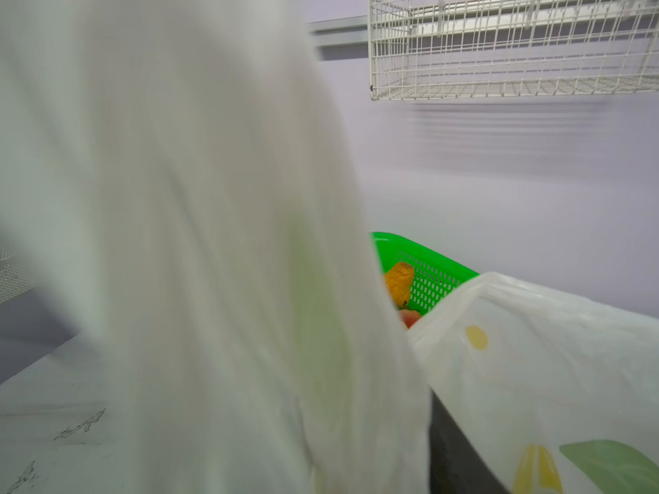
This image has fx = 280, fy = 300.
the orange fruit seen at (x=401, y=282) depth value	42 centimeters
point (x=646, y=50) vs point (x=535, y=208) closest	point (x=646, y=50)
proximity winner point (x=62, y=461) vs point (x=539, y=213)	point (x=62, y=461)
point (x=563, y=176) z distance from camera	37 centimeters
